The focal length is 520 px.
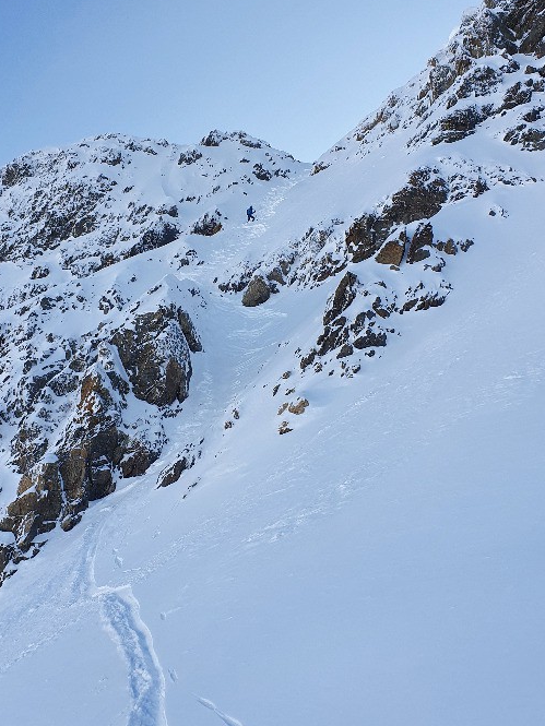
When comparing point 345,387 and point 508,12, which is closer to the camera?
point 345,387

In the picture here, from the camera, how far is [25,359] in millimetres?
33548

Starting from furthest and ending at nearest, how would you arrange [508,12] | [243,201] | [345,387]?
[243,201] → [508,12] → [345,387]

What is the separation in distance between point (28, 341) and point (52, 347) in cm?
211

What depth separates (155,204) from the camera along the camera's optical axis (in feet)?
191

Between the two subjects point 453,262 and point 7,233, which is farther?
point 7,233

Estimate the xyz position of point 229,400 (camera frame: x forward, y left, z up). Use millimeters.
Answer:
(31217, 2516, -2128)

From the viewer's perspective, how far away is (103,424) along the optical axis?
3017 centimetres

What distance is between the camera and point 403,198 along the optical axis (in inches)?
1240

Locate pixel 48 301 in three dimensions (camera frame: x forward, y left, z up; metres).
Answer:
(38.27, 16.53, 4.58)

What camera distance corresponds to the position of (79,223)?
59748mm

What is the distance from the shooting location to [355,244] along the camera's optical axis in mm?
32817

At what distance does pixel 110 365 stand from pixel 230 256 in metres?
19.0

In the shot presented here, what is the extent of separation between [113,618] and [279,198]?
48927 mm

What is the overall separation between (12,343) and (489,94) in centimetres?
4121

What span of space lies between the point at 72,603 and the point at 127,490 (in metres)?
11.2

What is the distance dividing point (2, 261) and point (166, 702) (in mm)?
60629

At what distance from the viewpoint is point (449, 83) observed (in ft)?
150

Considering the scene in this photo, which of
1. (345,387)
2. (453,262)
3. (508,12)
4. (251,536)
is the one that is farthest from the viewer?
(508,12)

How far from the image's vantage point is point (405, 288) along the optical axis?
25.6 meters

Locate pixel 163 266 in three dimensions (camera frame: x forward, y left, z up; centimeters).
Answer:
(4611, 978, 868)

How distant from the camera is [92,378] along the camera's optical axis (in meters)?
31.2

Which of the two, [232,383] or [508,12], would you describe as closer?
[232,383]
